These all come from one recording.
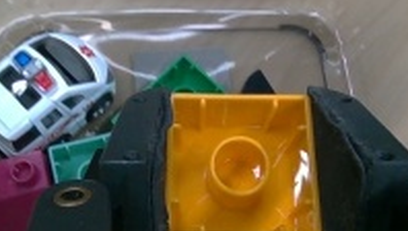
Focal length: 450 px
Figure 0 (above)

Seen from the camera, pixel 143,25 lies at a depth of 24.6cm.
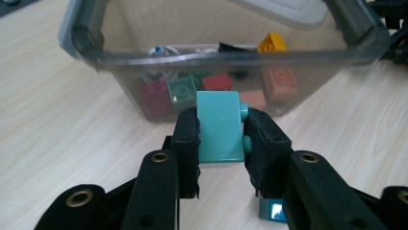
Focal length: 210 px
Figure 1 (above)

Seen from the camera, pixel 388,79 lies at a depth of 31.1cm.
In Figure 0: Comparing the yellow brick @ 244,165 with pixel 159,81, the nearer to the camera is the yellow brick @ 244,165.
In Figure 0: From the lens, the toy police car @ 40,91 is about 18.4cm away.
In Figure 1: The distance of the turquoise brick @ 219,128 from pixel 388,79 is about 35.0cm.
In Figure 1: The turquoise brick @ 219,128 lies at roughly 9.6cm from the camera.
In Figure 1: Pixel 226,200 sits 21.9cm from the camera.
